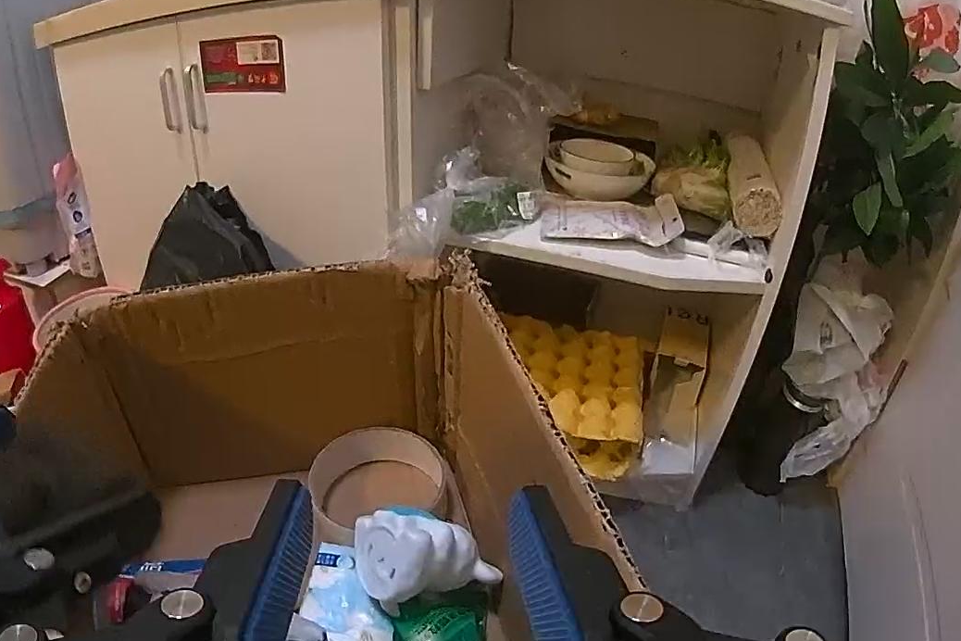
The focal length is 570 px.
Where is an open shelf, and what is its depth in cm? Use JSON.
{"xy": [597, 259], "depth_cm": 67.1}
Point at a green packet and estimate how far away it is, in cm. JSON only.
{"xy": [444, 631], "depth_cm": 24.9}
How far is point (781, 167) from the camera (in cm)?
61.8
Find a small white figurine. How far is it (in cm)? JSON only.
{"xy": [412, 546], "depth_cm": 24.7}
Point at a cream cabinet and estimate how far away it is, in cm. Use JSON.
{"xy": [264, 134], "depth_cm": 72.6}
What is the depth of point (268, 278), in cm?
29.0
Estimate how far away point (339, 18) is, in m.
0.589
